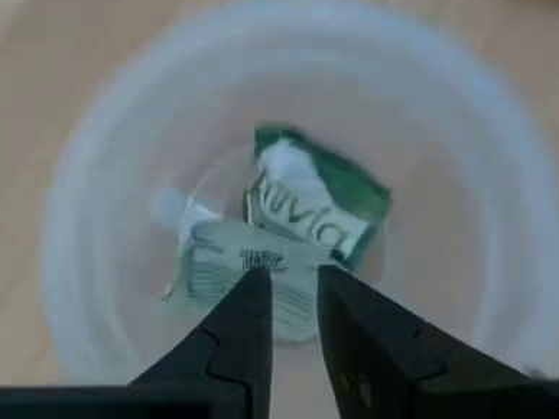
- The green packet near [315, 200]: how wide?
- 1.6 in.
